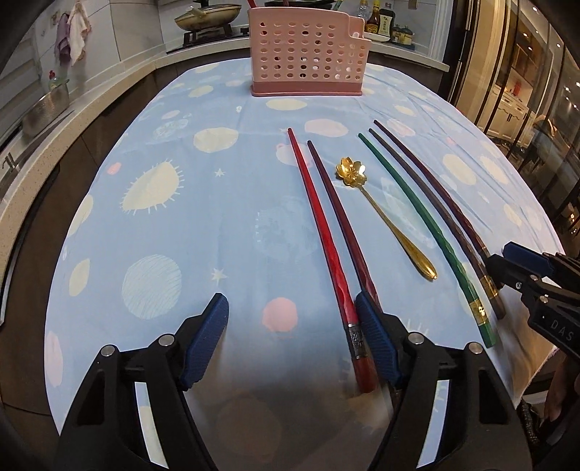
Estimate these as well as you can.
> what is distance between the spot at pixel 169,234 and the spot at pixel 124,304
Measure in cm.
6.1 centimetres.
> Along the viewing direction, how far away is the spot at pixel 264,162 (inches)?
7.5 inches.
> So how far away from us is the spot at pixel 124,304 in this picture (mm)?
113 millimetres.
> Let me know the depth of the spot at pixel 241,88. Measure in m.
0.312 metres.
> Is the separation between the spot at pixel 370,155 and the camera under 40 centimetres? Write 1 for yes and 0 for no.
1
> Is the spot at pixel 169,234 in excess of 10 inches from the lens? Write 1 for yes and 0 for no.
0
